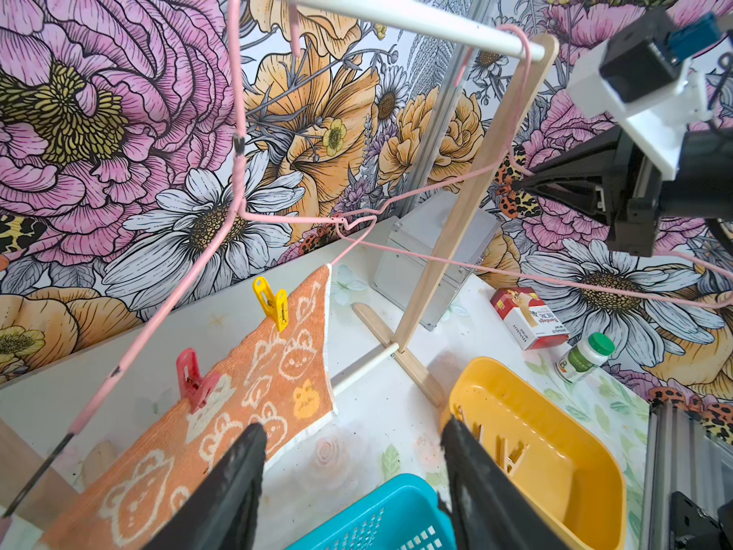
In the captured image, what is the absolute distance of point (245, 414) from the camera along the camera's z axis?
0.902 feet

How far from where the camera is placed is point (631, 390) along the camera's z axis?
72.2 cm

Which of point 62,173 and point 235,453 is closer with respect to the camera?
point 235,453

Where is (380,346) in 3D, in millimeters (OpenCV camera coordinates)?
(25, 124, 579)

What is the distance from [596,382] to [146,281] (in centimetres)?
86.3

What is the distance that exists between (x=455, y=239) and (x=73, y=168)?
44.0 centimetres

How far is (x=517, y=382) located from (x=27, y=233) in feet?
2.246

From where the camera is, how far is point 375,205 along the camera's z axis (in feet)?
2.757

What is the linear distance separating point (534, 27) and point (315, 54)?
0.468 metres

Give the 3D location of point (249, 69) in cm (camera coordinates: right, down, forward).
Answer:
(-15.2, -24.9, 38.8)

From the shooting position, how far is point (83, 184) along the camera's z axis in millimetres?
330

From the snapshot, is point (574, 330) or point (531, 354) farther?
point (574, 330)

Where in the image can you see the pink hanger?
[195, 271]

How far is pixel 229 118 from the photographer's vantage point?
40.6 centimetres

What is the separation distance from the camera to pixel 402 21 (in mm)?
155

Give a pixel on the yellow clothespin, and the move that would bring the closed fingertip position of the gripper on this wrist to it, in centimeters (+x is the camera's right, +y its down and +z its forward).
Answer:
(272,303), offset (-7.4, -2.7, 15.2)

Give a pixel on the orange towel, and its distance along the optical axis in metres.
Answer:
(261, 362), 0.272 metres

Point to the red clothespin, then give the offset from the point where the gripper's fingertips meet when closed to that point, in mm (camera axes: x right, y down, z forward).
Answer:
(194,380), offset (-111, 17, 105)

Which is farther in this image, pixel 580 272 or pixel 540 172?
pixel 580 272

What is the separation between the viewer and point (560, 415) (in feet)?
1.652

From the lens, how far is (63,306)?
0.394 meters
